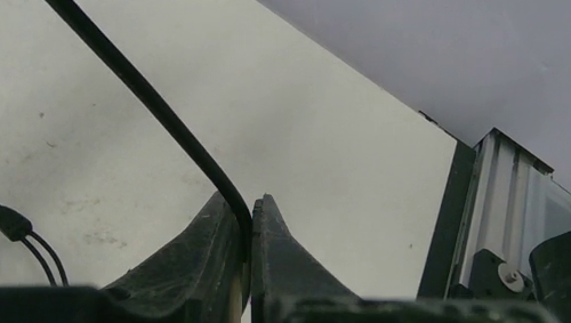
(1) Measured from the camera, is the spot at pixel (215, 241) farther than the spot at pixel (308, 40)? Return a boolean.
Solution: False
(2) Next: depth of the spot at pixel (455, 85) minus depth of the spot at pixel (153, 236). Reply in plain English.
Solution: It's 27.5cm deeper.
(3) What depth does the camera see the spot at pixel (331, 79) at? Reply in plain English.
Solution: Estimated at 57.0cm.
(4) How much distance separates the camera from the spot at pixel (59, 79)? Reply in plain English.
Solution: Approximately 40.2cm.
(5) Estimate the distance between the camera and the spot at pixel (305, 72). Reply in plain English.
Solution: Close to 55.6cm.
